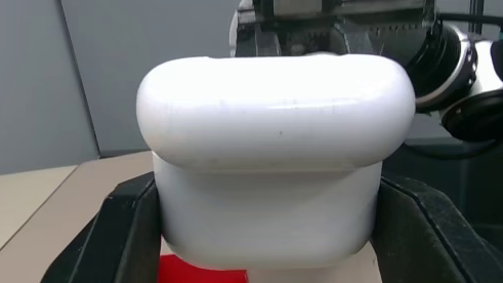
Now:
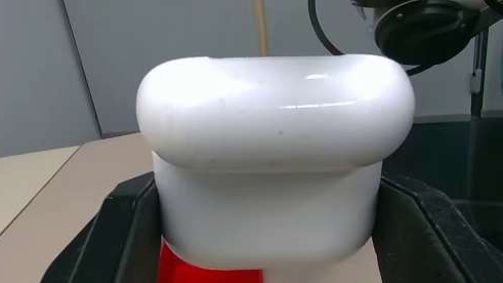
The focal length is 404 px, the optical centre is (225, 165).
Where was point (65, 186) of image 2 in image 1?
[61, 205]
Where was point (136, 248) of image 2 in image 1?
on the gripper
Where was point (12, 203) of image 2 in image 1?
[10, 221]
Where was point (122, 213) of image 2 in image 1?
on the gripper
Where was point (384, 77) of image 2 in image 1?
on the gripper
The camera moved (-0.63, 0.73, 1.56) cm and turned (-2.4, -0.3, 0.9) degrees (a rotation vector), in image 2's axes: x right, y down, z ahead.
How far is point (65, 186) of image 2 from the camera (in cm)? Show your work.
In image 1: (61, 205)
Lens distortion: small
Without the rotation = (61, 205) rotated by (2.4, 0.3, -0.9) degrees = (65, 190)
Parallax in y = 190 - 186 = 4 px, too small to triangulate
Estimated depth ≈ 53.4 cm
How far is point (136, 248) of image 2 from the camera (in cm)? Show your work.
In image 1: it moves with the camera, so can't triangulate
Estimated depth ≈ 7.1 cm
